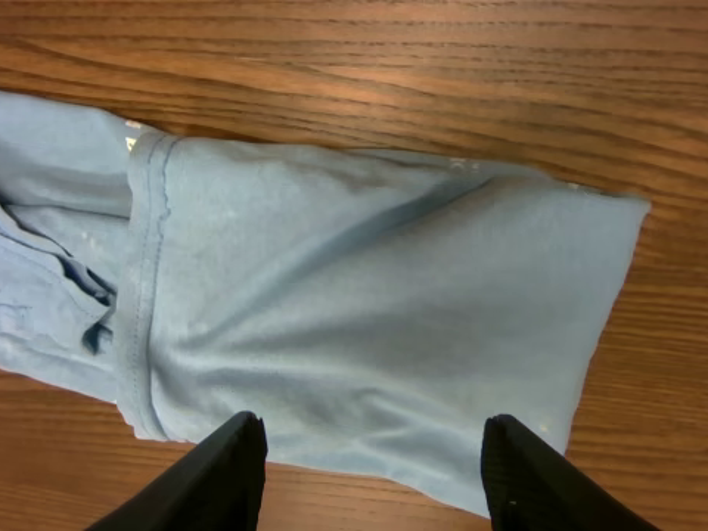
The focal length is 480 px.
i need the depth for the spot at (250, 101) approx. 0.223 m
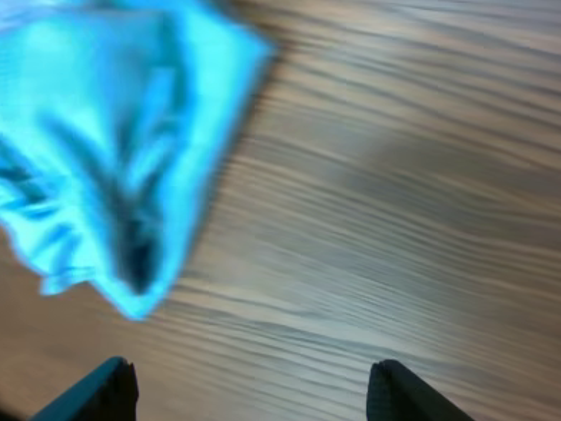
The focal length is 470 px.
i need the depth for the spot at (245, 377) approx. 0.299 m
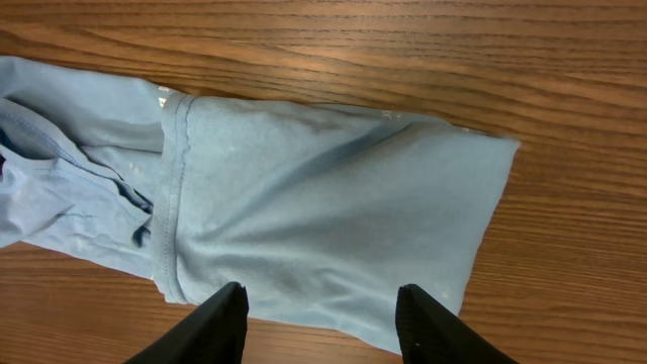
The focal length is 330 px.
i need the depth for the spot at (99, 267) approx. 0.295 m
